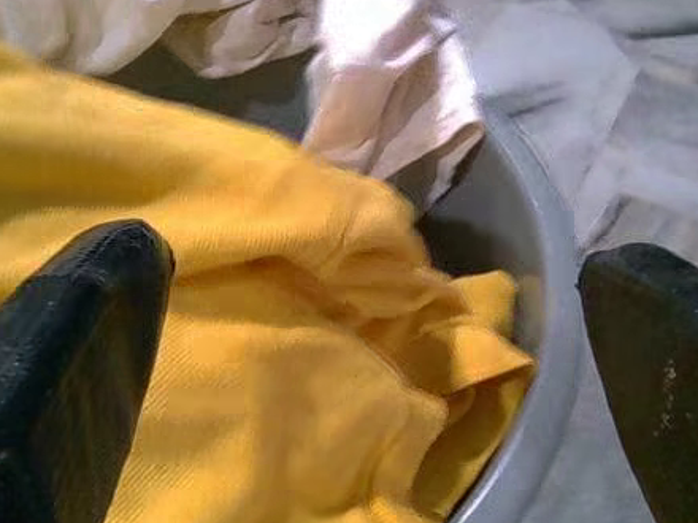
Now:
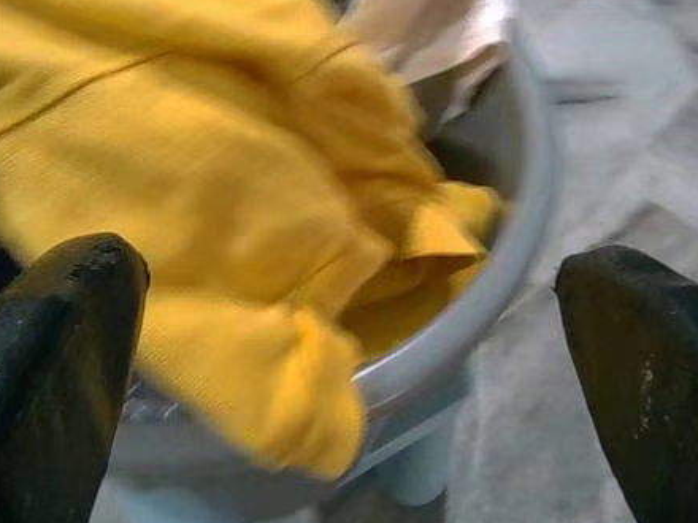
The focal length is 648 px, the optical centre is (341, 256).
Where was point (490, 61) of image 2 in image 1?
[472, 138]
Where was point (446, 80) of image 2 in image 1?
[424, 161]
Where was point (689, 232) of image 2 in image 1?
[668, 214]
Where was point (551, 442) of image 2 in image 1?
[595, 463]
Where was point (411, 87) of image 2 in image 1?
[391, 182]
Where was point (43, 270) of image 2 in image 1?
on the gripper
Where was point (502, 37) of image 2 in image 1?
[477, 113]
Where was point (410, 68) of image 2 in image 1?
[384, 162]
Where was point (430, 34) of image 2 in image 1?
[401, 123]
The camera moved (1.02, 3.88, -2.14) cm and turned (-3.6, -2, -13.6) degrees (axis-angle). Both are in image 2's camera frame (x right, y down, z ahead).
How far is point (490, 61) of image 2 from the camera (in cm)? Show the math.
Match in image 1: (472, 138)
Lens distortion: small
Corrected for the turn = (472, 138) rotated by (3.6, 2, 13.6) degrees = (527, 132)
Disparity in y = 132 - 61 = 71 px
Pixels from centre = 132 - 256 = -124 px
Depth = (focal length * move down - pixels from centre * move ahead) / disparity = (648 * 3.88 - (-124) * (-2.14)) / 71 = (2514.24 - 265.36) / 71 = 2248.88 / 71 = 31.7 cm
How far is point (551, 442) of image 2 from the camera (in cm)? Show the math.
Match in image 1: (595, 463)
Lens distortion: small
Corrected for the turn = (595, 463) rotated by (3.6, 2, 13.6) degrees = (565, 477)
Disparity in y = 477 - 442 = 35 px
Pixels from centre = 477 - 256 = 221 px
Depth = (focal length * move down - pixels from centre * move ahead) / disparity = (648 * 3.88 - 221 * (-2.14)) / 35 = (2514.24 - (-472.94)) / 35 = 2987.18 / 35 = 85.3 cm
